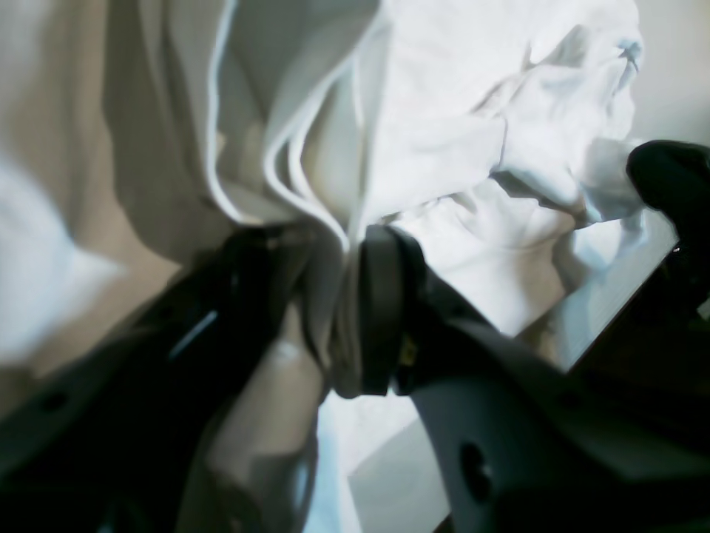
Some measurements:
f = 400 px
range to pixel column 422, row 72 ... 19.7 centimeters
distance camera to pixel column 492, row 205 ... 24.3 centimeters
range pixel column 495, row 34 to pixel column 418, row 67 ... 6.7 centimeters
depth at pixel column 495, row 34 ... 23.0 centimeters
Euclidean pixel column 672, row 27–pixel column 422, row 72 ... 38.5 centimeters
pixel column 54, row 141 depth value ... 10.7 centimeters
